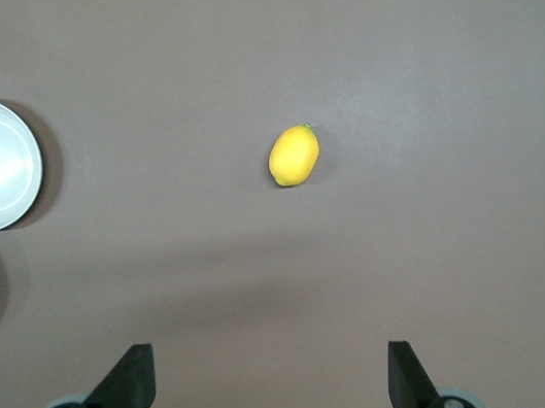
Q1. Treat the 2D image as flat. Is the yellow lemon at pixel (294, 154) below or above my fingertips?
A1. above

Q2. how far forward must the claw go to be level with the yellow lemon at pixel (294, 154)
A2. 14.9 inches

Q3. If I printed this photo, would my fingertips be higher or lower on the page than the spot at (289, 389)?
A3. higher

